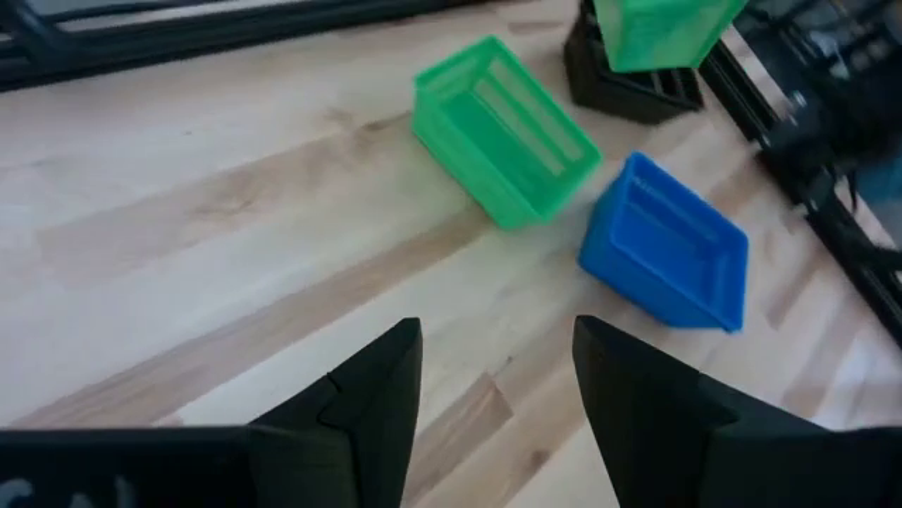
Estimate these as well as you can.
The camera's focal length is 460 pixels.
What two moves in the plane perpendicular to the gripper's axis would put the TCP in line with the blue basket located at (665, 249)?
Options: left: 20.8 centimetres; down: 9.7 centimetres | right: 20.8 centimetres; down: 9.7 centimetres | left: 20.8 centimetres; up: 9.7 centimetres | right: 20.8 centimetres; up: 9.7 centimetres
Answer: right: 20.8 centimetres; down: 9.7 centimetres
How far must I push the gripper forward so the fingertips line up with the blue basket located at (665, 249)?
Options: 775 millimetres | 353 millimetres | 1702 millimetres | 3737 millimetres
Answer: 353 millimetres
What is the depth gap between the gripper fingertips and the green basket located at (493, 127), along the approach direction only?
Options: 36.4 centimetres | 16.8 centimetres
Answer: 36.4 centimetres
